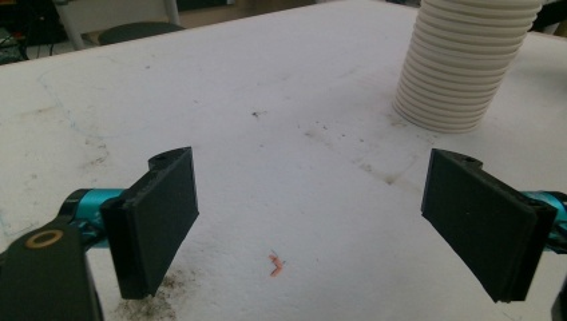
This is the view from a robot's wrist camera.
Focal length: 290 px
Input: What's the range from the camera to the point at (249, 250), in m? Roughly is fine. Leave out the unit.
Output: 0.14
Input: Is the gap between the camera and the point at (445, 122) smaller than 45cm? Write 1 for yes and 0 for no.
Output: 1
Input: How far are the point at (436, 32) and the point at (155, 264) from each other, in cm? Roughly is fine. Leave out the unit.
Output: 22
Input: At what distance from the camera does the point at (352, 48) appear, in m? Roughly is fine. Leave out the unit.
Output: 0.38
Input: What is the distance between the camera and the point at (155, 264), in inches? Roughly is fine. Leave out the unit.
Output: 3
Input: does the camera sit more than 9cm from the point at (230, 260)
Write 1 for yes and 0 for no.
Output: 1
